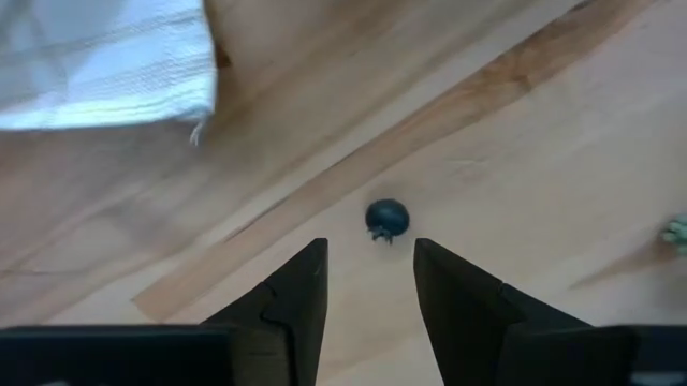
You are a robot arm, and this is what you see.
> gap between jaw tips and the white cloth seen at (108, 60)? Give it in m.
That's about 0.095 m.
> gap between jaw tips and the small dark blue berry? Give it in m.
That's about 0.016 m.
